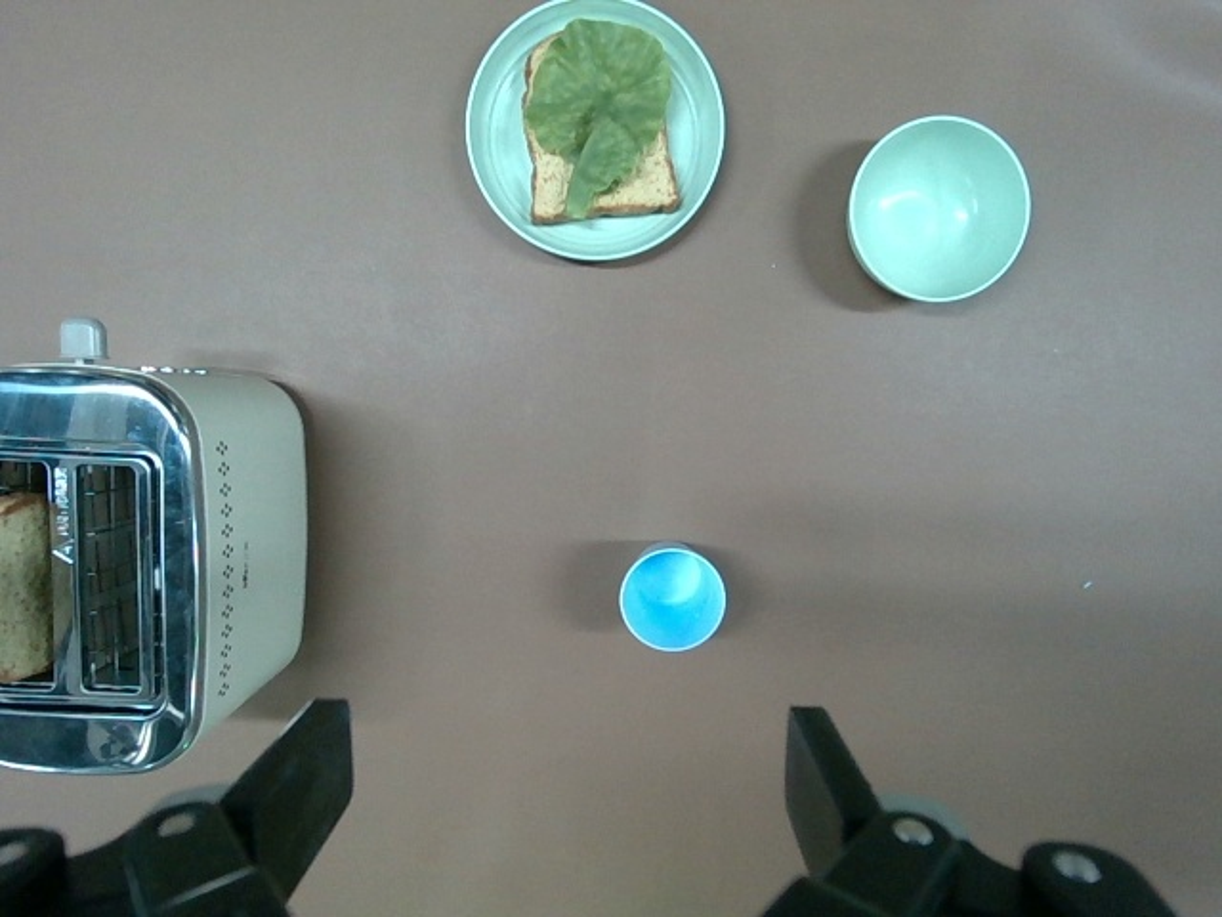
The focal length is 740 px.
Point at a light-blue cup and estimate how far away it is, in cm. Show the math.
Location: (673, 593)
Edges: (621, 597), (724, 597)
Apparent size = 724 - 621 = 103 px
Real size ≈ 8.1 cm
Depth = focal length × real size / apparent size = 740 × 8.1 / 103 = 58.2 cm
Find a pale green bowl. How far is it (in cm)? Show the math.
Location: (940, 199)
Edges: (939, 117), (939, 300)
Apparent size = 300 - 117 = 183 px
Real size ≈ 13.6 cm
Depth = focal length × real size / apparent size = 740 × 13.6 / 183 = 55.0 cm
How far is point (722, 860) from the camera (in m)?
0.651
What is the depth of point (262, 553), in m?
0.525
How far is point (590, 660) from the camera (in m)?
0.633
